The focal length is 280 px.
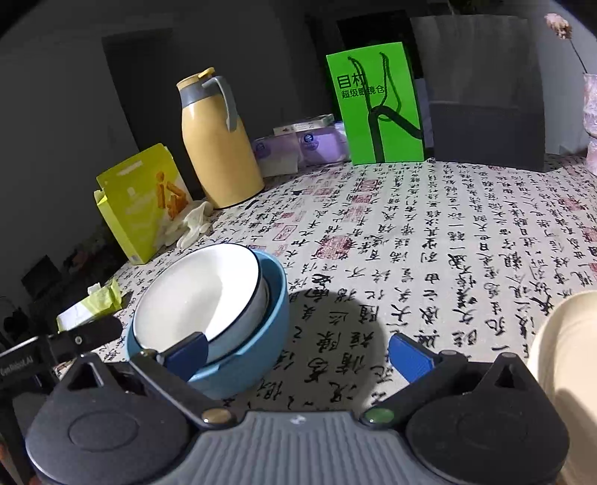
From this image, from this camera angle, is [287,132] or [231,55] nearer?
[287,132]

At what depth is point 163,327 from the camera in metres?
0.226

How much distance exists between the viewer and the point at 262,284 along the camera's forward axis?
20.3cm

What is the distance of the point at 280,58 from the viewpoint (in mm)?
2271

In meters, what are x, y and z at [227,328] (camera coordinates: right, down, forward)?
(-0.046, 0.038, 0.171)

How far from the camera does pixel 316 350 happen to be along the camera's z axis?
0.805 ft

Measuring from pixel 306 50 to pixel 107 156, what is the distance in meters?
2.527

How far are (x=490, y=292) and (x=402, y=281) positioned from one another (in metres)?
0.099

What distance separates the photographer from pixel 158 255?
52.5 centimetres

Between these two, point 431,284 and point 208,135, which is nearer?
point 431,284

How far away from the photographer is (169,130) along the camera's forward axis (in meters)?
2.633

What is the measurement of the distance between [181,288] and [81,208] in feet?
8.332

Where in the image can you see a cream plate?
[560,354]

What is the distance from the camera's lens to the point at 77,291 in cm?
136.0

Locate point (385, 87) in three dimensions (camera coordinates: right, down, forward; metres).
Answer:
(0.188, -0.397, 0.491)

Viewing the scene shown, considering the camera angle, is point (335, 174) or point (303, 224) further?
point (335, 174)

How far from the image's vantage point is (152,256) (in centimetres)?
53.0

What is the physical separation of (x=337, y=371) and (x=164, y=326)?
0.158 metres
